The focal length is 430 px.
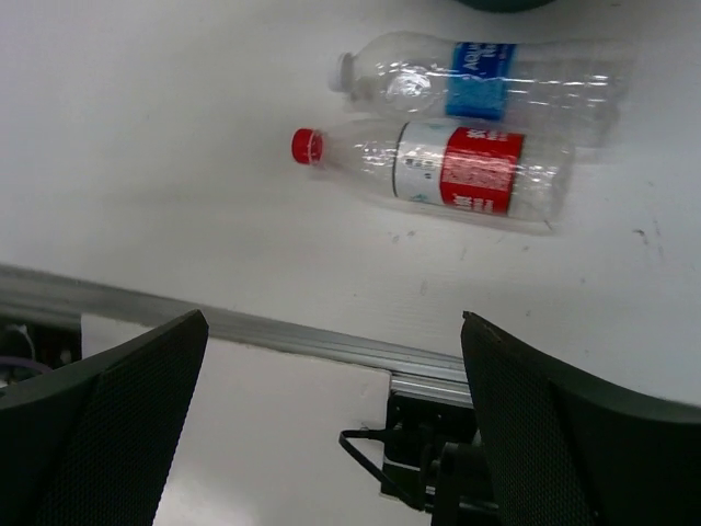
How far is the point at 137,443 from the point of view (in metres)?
0.102

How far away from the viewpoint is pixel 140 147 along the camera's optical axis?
48.6cm

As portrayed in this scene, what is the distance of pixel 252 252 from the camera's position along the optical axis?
1.476ft

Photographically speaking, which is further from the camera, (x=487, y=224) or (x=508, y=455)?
(x=487, y=224)

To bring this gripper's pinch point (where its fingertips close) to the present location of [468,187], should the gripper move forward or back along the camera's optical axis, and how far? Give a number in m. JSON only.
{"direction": "forward", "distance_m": 0.163}

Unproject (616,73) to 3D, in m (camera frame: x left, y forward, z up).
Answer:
(-0.180, 0.288, 0.133)

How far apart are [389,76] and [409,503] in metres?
0.380

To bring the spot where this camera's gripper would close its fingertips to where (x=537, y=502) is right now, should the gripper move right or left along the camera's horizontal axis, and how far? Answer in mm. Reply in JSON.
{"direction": "right", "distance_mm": 45}

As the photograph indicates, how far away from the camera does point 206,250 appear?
47.0cm

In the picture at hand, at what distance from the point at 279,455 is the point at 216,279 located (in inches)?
7.99

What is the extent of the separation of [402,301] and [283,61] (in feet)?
0.850

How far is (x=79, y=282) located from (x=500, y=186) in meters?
0.523

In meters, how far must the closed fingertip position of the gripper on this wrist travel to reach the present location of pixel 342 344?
0.285

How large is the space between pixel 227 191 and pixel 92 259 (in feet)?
0.720

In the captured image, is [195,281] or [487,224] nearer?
[487,224]

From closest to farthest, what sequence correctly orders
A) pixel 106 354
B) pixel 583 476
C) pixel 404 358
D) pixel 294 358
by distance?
pixel 583 476 → pixel 106 354 → pixel 404 358 → pixel 294 358

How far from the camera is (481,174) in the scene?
12.00 inches

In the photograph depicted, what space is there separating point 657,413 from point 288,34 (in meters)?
0.440

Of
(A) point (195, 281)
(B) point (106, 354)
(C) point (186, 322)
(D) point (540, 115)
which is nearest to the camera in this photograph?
(B) point (106, 354)

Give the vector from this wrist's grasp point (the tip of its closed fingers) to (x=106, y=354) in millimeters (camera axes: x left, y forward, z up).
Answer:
(52, -47, -4)

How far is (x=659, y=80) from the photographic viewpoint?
315mm

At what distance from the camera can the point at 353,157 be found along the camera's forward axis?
35.3cm

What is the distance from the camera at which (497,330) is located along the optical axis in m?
0.122

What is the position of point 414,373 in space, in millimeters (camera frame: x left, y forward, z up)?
(-61, 408, -98)

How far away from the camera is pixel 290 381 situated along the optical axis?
0.448 meters

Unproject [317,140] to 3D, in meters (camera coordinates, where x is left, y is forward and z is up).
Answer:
(0.029, 0.369, 0.111)

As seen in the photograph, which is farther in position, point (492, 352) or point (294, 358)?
point (294, 358)
